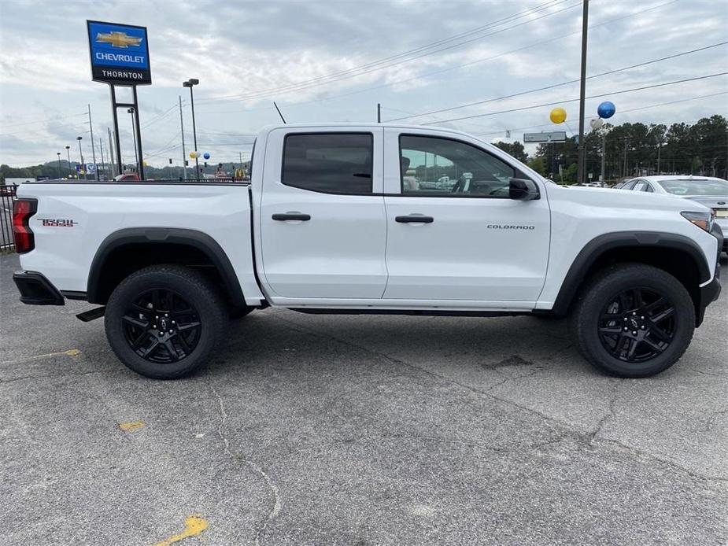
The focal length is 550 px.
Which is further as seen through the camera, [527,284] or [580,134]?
[580,134]

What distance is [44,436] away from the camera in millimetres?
3412

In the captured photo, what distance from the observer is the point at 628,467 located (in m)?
2.98

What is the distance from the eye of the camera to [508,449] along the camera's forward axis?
3186 millimetres

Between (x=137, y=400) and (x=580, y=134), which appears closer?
(x=137, y=400)

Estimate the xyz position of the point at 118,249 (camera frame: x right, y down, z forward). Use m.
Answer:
(-1.88, -0.18, 4.25)

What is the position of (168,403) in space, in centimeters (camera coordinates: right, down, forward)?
(-137, 92, 389)

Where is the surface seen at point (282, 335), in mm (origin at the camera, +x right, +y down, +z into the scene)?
(-824, 630, 5586)

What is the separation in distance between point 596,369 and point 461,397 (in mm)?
1218

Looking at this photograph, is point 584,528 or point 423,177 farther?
point 423,177

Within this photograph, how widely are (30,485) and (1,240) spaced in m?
12.8

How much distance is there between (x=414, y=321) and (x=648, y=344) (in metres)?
2.41

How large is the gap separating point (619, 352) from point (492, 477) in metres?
1.96

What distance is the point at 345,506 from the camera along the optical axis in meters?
2.66

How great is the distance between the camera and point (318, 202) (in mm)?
4180

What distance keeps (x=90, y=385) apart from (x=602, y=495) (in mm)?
3604

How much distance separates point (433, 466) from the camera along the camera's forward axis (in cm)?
301

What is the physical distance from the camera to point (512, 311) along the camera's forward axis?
4.33 meters

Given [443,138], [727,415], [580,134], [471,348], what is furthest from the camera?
[580,134]

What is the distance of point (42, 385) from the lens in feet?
13.9

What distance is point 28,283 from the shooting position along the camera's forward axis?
14.2ft

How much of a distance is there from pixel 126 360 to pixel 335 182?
2.13 meters

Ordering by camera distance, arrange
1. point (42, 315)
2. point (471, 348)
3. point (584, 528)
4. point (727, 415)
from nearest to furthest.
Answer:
point (584, 528), point (727, 415), point (471, 348), point (42, 315)
